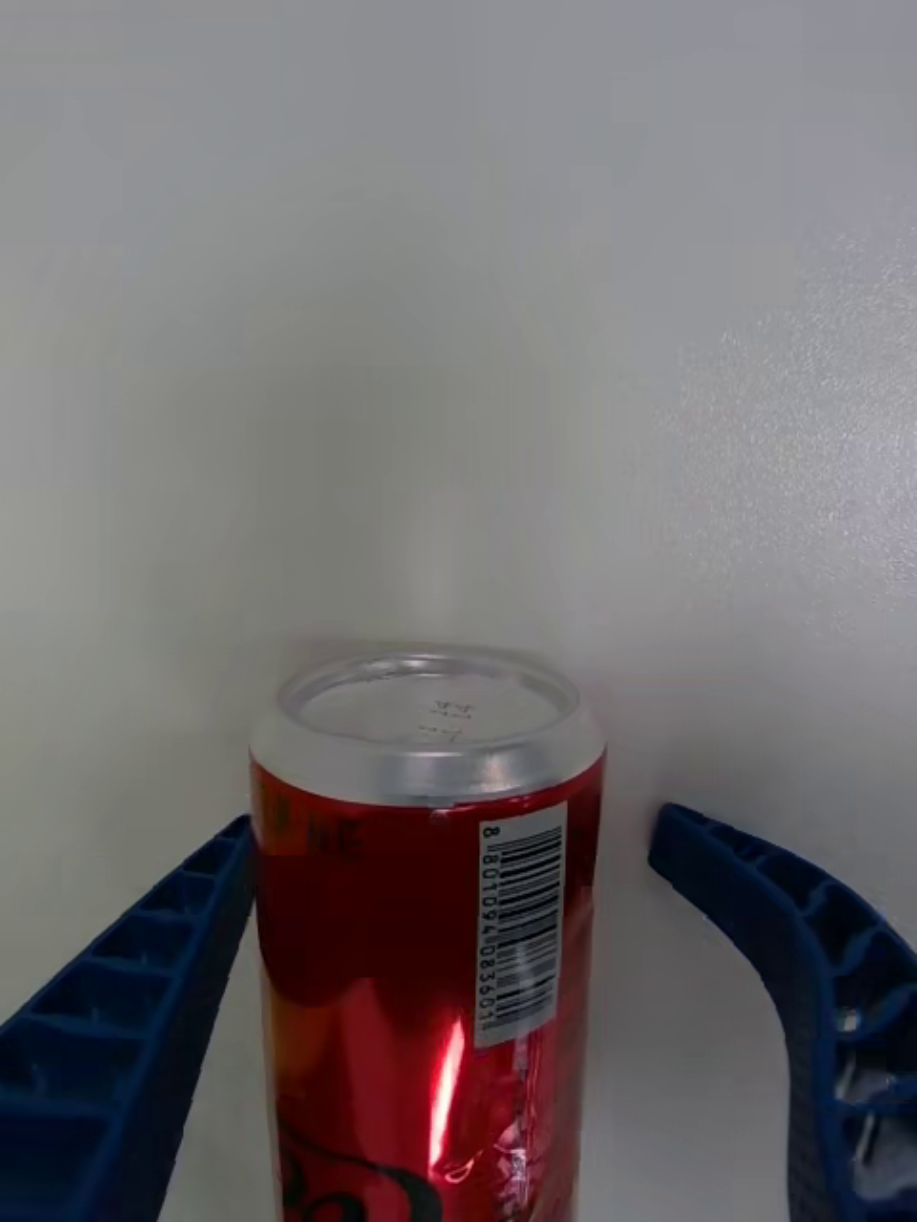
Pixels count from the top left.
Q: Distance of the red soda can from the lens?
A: ~0.089 m.
